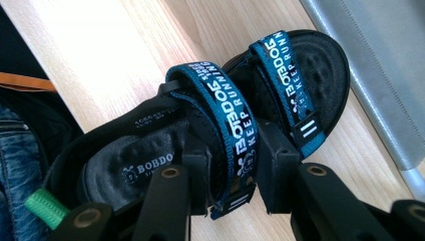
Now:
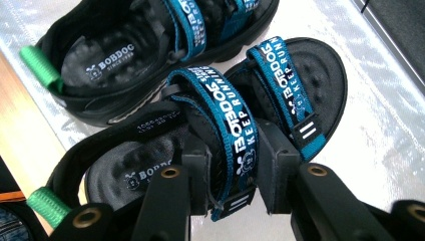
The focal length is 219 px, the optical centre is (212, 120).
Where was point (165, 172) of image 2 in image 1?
on the gripper
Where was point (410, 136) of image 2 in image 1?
out of view
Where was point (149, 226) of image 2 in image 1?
on the gripper
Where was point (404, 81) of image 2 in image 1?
out of view
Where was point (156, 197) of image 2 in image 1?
on the gripper
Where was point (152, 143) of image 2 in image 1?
moved
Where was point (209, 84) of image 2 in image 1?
moved
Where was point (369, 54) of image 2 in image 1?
out of view
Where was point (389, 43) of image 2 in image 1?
out of view
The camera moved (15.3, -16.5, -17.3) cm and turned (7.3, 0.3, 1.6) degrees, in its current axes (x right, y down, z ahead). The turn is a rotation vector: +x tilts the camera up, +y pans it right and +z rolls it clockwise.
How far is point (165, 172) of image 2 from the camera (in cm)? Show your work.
In image 1: it moves with the camera, so can't triangulate
Depth ≈ 7.2 cm
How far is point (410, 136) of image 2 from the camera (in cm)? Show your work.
In image 1: out of view, so can't triangulate
Depth ≈ 18.4 cm
